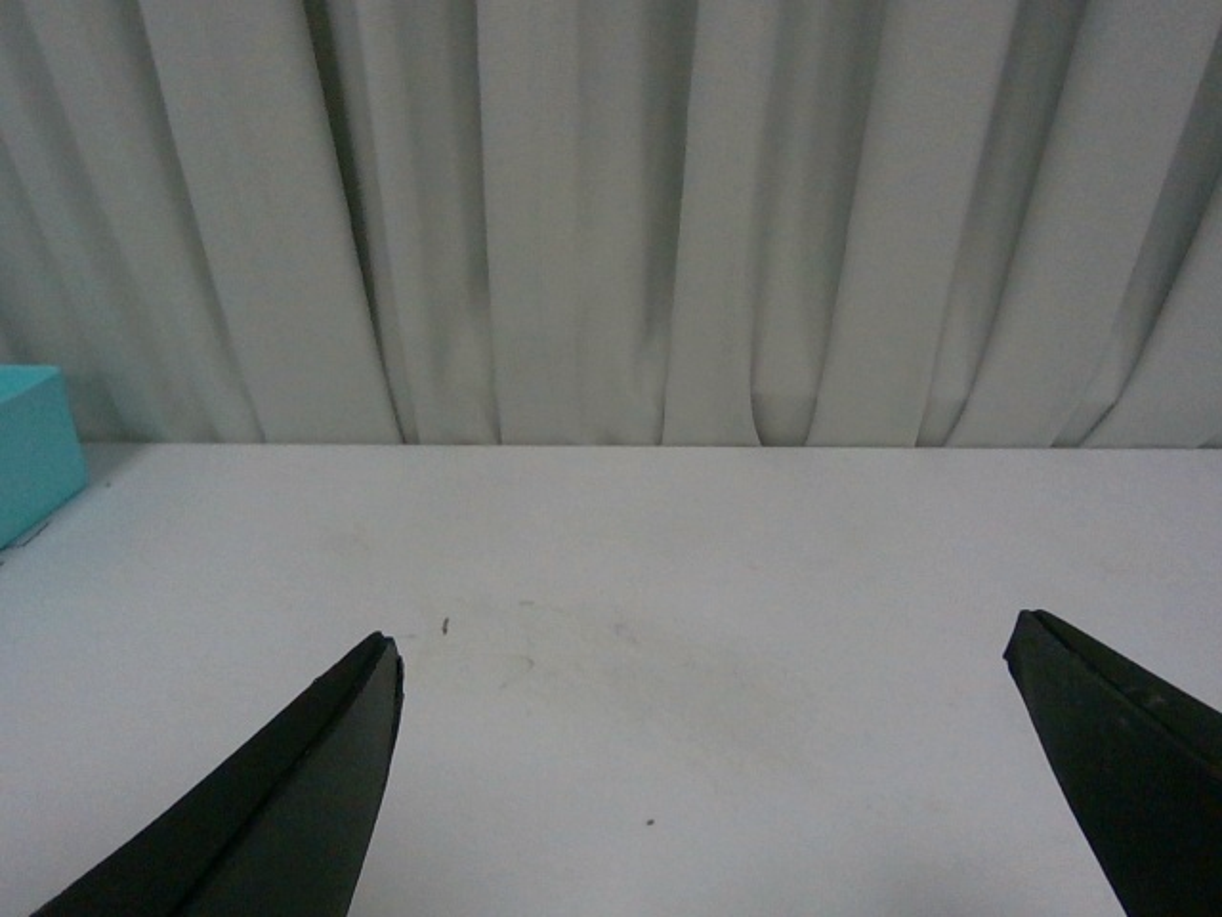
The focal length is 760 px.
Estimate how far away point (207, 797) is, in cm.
7.3
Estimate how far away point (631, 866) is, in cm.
34.8
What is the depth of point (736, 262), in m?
0.566
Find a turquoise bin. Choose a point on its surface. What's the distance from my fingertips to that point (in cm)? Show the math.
Where the fingertips would meet: at (671, 638), depth ~ 10.0 cm
Turquoise bin: at (41, 486), depth ~ 58.2 cm
Forward = object depth - fingertip depth = 58.2 - 10.0 = 48.2 cm
Right of the fingertips ~ -44.9 cm
Down from the fingertips ~ -0.8 cm
Distance = sqrt(forward**2 + right**2 + down**2) = sqrt(48.2**2 + (-44.9)**2 + (-0.8)**2) = 65.9 cm
